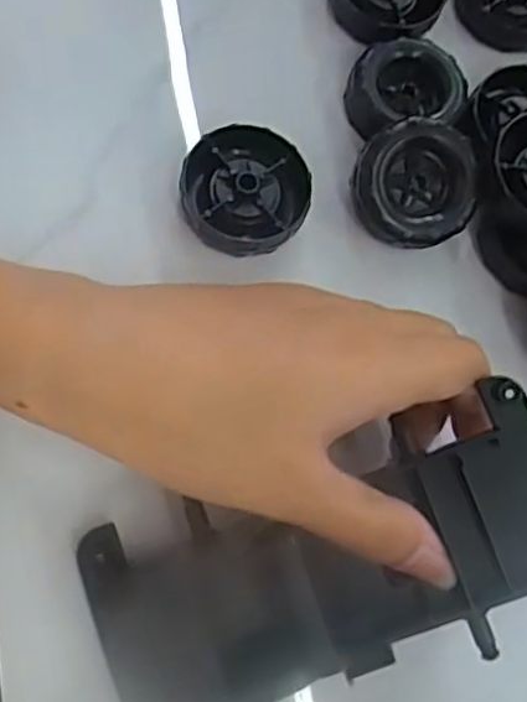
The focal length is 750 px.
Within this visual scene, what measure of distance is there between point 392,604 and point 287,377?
79 mm

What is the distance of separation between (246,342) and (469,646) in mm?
146

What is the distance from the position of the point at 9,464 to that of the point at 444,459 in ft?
0.445

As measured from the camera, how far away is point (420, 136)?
0.891 feet

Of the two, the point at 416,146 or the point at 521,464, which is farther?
the point at 416,146

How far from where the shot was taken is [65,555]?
237 mm

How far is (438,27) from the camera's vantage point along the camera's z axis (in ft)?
1.018

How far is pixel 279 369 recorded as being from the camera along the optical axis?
19.4cm

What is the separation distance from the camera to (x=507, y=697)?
0.853 ft

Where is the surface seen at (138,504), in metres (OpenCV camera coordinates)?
(-0.039, 0.048, 0.235)

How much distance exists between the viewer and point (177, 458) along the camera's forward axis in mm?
197

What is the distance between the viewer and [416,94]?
0.298 metres

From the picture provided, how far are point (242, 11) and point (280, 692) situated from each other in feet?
0.831

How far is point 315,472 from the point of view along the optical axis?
20.2 centimetres

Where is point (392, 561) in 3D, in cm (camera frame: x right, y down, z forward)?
(3.7, 6.0, 21.6)

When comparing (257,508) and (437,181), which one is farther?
(437,181)

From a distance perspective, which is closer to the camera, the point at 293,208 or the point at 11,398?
the point at 11,398

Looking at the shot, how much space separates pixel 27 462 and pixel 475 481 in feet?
0.453

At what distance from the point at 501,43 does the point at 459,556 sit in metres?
0.217

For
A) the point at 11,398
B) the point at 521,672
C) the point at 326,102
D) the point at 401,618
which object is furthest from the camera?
the point at 326,102

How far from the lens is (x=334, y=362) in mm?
199

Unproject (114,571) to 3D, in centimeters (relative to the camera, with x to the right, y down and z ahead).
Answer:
(-4.6, 6.8, 23.0)

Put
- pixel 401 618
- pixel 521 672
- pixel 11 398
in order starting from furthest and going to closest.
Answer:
pixel 521 672 → pixel 401 618 → pixel 11 398
